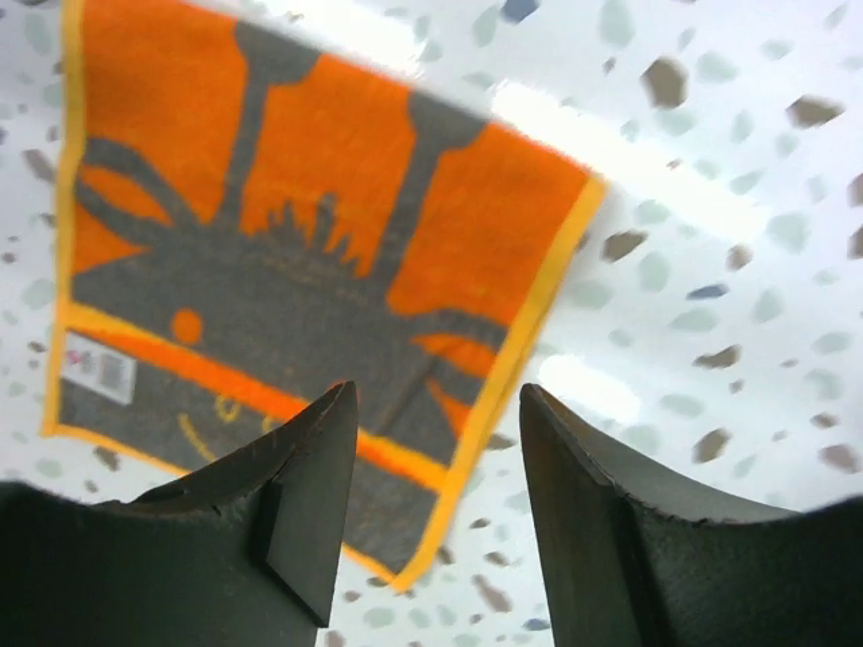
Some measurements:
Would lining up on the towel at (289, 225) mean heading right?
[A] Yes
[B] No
[B]
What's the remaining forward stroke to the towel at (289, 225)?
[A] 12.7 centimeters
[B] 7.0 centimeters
[A]
